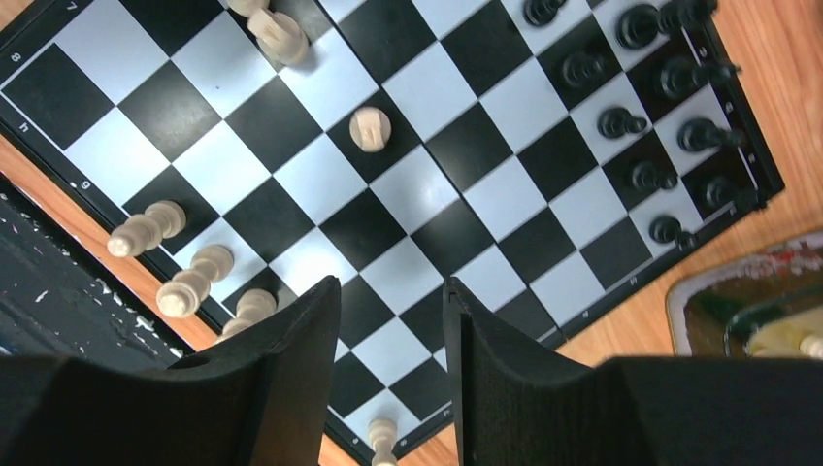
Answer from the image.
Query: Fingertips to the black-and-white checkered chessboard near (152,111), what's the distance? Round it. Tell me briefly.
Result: Right now, the black-and-white checkered chessboard near (152,111) is 13 cm from the gripper tips.
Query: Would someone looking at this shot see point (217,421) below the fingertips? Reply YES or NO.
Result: YES.
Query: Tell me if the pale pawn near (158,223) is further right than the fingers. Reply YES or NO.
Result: NO.
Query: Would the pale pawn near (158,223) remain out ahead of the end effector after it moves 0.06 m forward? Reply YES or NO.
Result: NO.
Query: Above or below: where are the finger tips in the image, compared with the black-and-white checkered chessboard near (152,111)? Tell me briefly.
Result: In the image, the finger tips are below the black-and-white checkered chessboard near (152,111).
